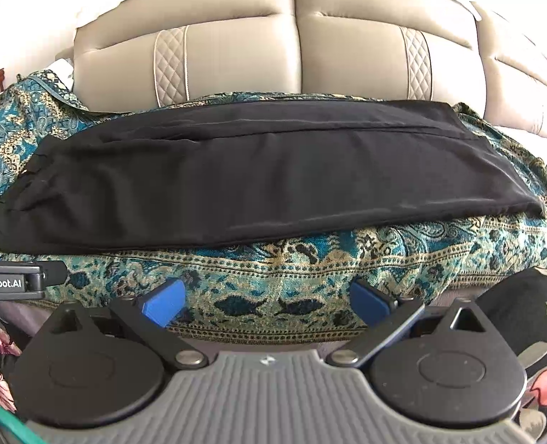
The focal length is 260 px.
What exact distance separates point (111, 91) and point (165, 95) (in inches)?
7.03

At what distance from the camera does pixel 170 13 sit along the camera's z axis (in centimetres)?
52.7

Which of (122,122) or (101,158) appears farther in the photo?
(122,122)

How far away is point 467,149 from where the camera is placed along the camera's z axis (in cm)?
33.4

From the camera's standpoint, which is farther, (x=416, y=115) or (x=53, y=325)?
(x=416, y=115)

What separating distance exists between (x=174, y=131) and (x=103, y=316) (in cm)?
36.1

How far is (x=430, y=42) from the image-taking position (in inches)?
22.04

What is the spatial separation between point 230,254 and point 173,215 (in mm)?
78

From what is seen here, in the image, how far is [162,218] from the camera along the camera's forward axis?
261mm

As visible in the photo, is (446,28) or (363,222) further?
(446,28)

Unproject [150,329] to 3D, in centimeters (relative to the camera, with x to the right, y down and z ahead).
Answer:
(-3.6, 3.2, 6.7)

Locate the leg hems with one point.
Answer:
(502, 175)

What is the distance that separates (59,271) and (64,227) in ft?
0.418

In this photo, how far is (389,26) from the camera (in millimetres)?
557

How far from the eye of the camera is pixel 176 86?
59.0 cm

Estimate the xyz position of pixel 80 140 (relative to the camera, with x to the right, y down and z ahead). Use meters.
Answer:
(-0.356, -0.150, 0.377)

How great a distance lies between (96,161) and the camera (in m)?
0.343

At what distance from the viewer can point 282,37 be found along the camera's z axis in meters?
0.578
